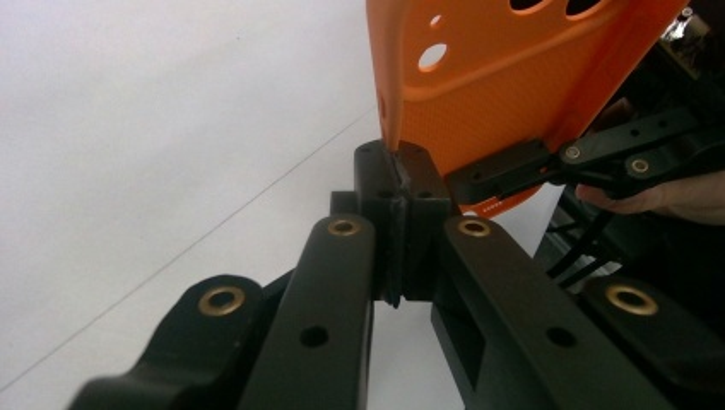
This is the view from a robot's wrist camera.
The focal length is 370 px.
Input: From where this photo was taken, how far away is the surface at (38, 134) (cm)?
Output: 21 cm.
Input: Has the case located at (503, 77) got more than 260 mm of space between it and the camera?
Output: No.
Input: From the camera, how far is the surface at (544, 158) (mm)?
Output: 139 mm.
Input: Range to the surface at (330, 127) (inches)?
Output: 12 in.
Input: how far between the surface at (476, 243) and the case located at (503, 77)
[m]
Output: 0.06 m.
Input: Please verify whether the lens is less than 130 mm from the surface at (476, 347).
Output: Yes.
